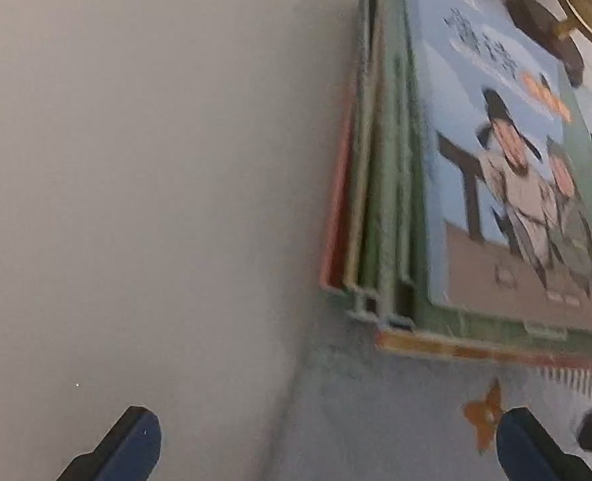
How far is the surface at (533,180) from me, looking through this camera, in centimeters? About 17.6 cm from the camera.
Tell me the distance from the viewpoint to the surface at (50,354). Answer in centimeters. I'd estimate 12.9 cm.
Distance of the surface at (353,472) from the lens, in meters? Roughly 0.156 m.
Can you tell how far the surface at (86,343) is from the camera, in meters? Looks like 0.136 m.
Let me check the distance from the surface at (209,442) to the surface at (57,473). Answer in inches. 2.4 in or so.
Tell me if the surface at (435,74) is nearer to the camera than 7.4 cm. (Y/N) N
